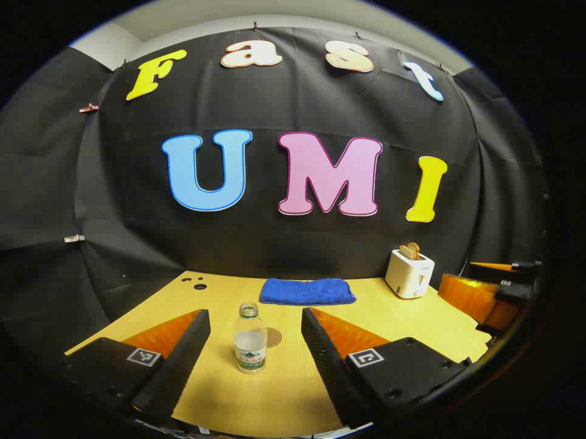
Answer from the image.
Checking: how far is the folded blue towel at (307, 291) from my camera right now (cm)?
66.5cm
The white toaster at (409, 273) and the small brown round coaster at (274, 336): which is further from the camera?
the white toaster
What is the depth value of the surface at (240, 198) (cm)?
64.0cm
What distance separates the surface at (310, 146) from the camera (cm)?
59.9cm
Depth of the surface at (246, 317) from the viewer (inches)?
10.4in
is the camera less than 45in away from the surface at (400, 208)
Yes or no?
yes
